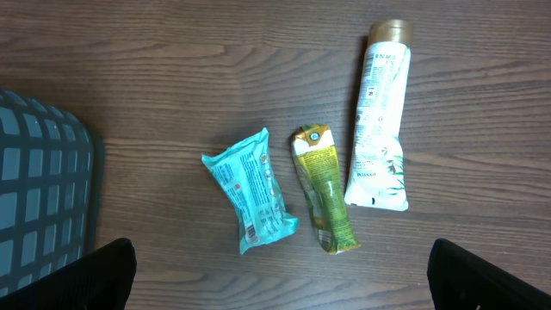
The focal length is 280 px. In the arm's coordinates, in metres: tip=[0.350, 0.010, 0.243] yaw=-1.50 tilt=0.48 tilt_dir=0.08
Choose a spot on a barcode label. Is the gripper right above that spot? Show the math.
Barcode label: pixel (251, 237)
Spot straight below the gripper: (277, 190)
Error right in the picture ≈ -0.028 m
Error up in the picture ≈ -0.054 m
Picture right, in the arm's axes = (cos(yaw), sin(yaw)) = (cos(-1.50), sin(-1.50)) = (0.071, -0.997)
Picture up, in the arm's axes = (-sin(yaw), cos(yaw)) = (0.997, 0.071)
Move = error right × picture right + error up × picture up = -0.028 × (0.071, -0.997) + (-0.054) × (0.997, 0.071) = (-0.056, 0.024) m
New position = tip + move = (0.350, 0.010) + (-0.056, 0.024) = (0.294, 0.034) m
Length of the move = √((-0.056)² + 0.024²) = 0.061 m
Lined up (within 0.02 m)? 0.061 ≥ 0.02, so no
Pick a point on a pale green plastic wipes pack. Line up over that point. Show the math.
Pale green plastic wipes pack: pixel (239, 168)
Spot straight below the gripper: (277, 190)
Error right in the picture ≈ -0.041 m
Error up in the picture ≈ 0.025 m
Picture right, in the arm's axes = (cos(yaw), sin(yaw)) = (cos(-1.50), sin(-1.50)) = (0.071, -0.997)
Picture up, in the arm's axes = (-sin(yaw), cos(yaw)) = (0.997, 0.071)
Move = error right × picture right + error up × picture up = -0.041 × (0.071, -0.997) + 0.025 × (0.997, 0.071) = (0.022, 0.043) m
New position = tip + move = (0.350, 0.010) + (0.022, 0.043) = (0.372, 0.053) m
Length of the move = √(0.022² + 0.043²) = 0.048 m
Lined up before the move (within 0.02 m)? 0.048 ≥ 0.02, so no
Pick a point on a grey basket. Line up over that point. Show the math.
Grey basket: pixel (46, 143)
Spot straight below the gripper: (277, 190)
Error right in the picture ≈ -0.200 m
Error up in the picture ≈ 0.047 m
Picture right, in the arm's axes = (cos(yaw), sin(yaw)) = (cos(-1.50), sin(-1.50)) = (0.071, -0.997)
Picture up, in the arm's axes = (-sin(yaw), cos(yaw)) = (0.997, 0.071)
Move = error right × picture right + error up × picture up = -0.200 × (0.071, -0.997) + 0.047 × (0.997, 0.071) = (0.033, 0.203) m
New position = tip + move = (0.350, 0.010) + (0.033, 0.203) = (0.383, 0.213) m
Length of the move = √(0.033² + 0.203²) = 0.206 m
Lined up before the move (within 0.02 m)? 0.206 ≥ 0.02, so no
